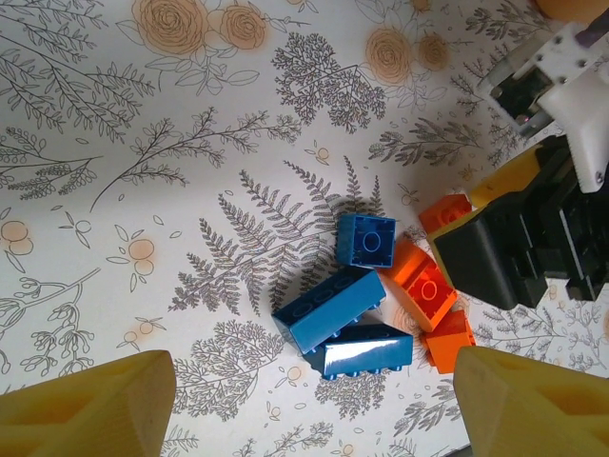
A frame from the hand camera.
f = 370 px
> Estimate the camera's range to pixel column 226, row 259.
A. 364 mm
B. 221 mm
B. 221 mm
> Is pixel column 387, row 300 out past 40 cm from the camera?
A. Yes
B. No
B. No
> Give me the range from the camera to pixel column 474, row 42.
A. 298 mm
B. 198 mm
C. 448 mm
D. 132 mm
A. 298 mm
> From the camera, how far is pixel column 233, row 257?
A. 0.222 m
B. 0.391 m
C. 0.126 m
A. 0.222 m
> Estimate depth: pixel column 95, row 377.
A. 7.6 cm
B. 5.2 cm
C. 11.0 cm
A. 7.6 cm
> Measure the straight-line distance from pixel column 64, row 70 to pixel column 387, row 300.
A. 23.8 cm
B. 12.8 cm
A. 23.8 cm
